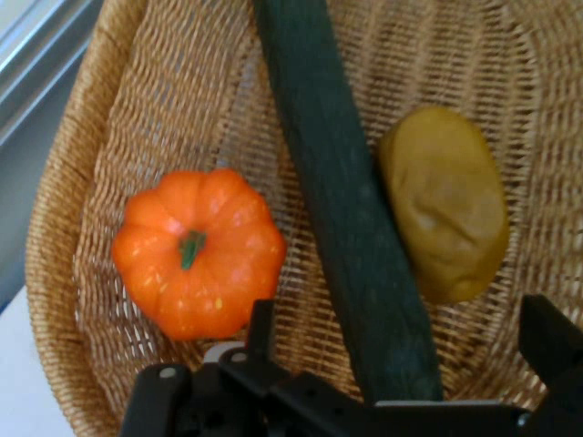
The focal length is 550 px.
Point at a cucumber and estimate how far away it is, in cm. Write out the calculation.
Pixel: (337, 182)
Opposite edges: (309, 211), (378, 191)
Apparent size = sqrt((378 - 309)^2 + (211 - 191)^2) = 72 px
True size: about 3.2 cm
Depth = focal length * true size / apparent size = 550 * 3.2 / 72 = 24.4 cm
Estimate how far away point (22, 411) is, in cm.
31.4
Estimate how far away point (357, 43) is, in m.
0.314
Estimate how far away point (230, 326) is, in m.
0.248
